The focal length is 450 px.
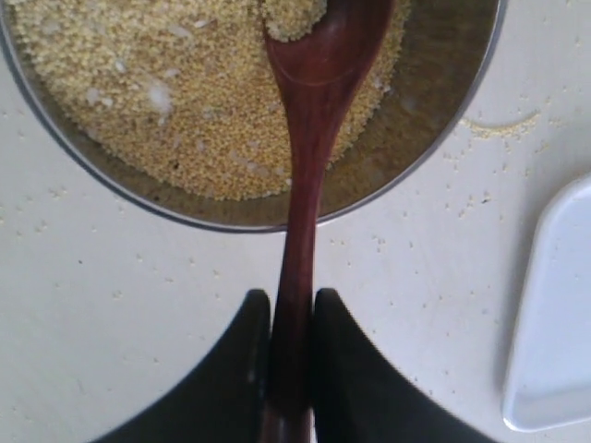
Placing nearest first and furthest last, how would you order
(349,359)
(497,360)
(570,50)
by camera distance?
(349,359), (570,50), (497,360)

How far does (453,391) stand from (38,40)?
0.987 ft

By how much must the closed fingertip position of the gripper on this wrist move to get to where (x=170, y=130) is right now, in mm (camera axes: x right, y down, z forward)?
(-40, -56, 32)

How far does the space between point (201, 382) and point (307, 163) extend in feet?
0.186

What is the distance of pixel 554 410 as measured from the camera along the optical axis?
0.322 metres

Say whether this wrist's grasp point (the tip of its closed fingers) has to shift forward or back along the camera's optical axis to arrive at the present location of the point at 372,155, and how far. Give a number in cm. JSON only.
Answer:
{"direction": "forward", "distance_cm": 4.5}

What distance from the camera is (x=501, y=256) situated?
26.1 centimetres

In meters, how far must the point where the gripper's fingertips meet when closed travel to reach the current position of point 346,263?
0.129

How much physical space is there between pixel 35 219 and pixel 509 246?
24.4 centimetres

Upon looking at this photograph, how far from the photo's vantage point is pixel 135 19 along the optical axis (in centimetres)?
13.4

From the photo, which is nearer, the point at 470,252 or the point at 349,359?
the point at 349,359

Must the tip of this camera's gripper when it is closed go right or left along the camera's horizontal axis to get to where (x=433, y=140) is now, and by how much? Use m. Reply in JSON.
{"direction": "right", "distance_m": 0.046}

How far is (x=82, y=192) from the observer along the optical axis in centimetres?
20.6

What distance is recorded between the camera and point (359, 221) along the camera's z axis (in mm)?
236

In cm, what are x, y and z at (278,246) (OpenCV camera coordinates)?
(-0.8, 2.2, 23.4)

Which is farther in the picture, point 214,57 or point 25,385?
point 25,385

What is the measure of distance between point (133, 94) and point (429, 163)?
0.147 m

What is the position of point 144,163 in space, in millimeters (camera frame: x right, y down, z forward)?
(-49, -13, 152)

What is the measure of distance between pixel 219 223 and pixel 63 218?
98 millimetres

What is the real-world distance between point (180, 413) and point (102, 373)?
213 mm

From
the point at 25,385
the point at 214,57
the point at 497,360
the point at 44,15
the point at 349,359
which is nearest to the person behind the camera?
the point at 349,359

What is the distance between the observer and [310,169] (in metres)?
0.111

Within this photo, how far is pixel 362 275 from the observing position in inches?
9.87

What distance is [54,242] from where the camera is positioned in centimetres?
21.3

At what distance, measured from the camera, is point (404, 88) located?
165 mm

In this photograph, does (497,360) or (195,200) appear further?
(497,360)

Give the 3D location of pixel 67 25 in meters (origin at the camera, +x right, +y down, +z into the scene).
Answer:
(-0.062, -0.049, 0.126)
